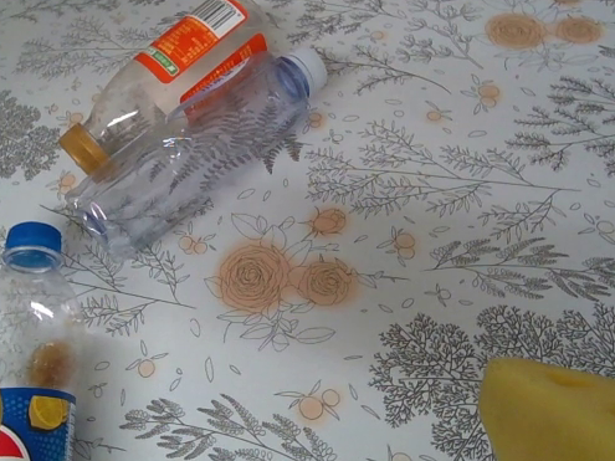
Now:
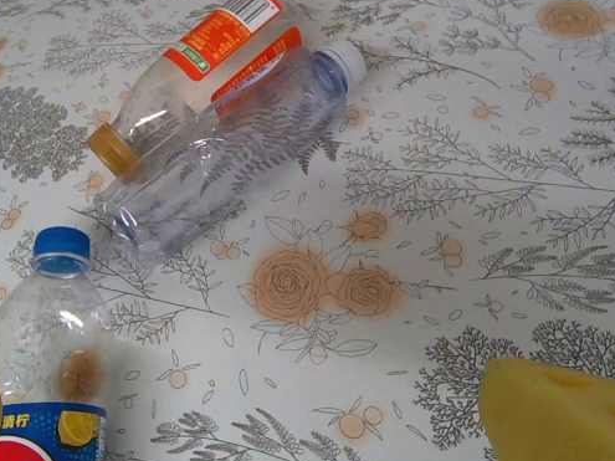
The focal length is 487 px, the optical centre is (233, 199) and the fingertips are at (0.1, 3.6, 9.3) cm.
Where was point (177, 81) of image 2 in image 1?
[147, 83]
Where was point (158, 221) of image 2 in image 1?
[128, 218]
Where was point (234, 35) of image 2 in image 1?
[202, 40]
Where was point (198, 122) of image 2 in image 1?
[167, 123]
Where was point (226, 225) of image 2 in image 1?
[194, 221]
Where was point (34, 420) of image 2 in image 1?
[5, 405]
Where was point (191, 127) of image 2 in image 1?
[161, 127]
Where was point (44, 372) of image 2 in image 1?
[14, 364]
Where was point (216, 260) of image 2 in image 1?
[184, 255]
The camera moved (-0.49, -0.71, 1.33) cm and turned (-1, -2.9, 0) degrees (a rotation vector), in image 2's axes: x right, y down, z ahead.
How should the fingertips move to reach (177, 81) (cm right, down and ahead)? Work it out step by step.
Match in image 1: (147, 83)
Lens distortion: small
Corrected for the turn = (147, 83) rotated by (1, 2.9, 0) degrees = (172, 75)
Parallax in y = 75 − 81 = -6 px, too small to triangulate
Depth ≈ 29.4 cm
Right of the camera = (x − centre x) × depth / focal length = (177 − 233) × 29.4 / 487 = -3.4 cm
Down from the camera = (y − centre y) × depth / focal length = (81 − 199) × 29.4 / 487 = -7.1 cm
From the fingertips = (right, down, depth) − fingertips = (-3.4, -7.1, 29.4) − (0.1, 3.6, 9.3) = (-3.5, -10.7, 20.1) cm
Between the fingers? no
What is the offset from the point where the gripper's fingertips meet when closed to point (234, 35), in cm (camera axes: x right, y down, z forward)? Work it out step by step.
Match in image 1: (202, 40)
Lens distortion: small
Corrected for the turn = (202, 40) rotated by (1, 2.9, 0) degrees = (227, 31)
Parallax in x = 227 − 234 = -7 px, too small to triangulate
Depth ≈ 29.7 cm
Right of the camera = (x − centre x) × depth / focal length = (234 − 233) × 29.7 / 487 = 0.1 cm
Down from the camera = (y − centre y) × depth / focal length = (35 − 199) × 29.7 / 487 = -10.0 cm
From the fingertips = (right, down, depth) − fingertips = (0.1, -10.0, 29.7) − (0.1, 3.6, 9.3) = (0.0, -13.6, 20.4) cm
Between the fingers? no
